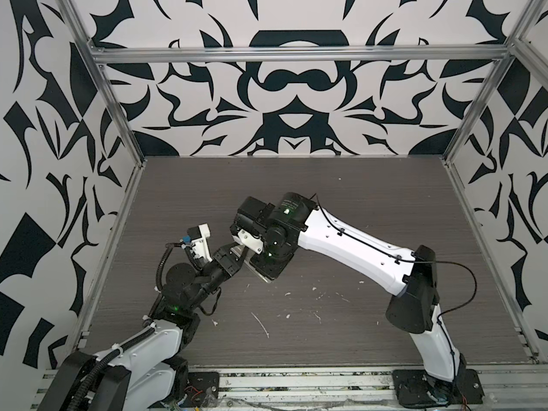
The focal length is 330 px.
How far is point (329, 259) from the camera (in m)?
0.553
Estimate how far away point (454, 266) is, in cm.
50.3
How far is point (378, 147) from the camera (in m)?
1.252
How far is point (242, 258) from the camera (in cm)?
75.7
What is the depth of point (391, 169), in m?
1.242
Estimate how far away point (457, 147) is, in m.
1.210
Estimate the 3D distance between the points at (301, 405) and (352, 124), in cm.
86.1
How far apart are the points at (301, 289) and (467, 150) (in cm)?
79.0
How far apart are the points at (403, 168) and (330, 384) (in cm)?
79.2
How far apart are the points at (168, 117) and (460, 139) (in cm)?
103.9
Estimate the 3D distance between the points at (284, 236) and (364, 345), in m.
0.464
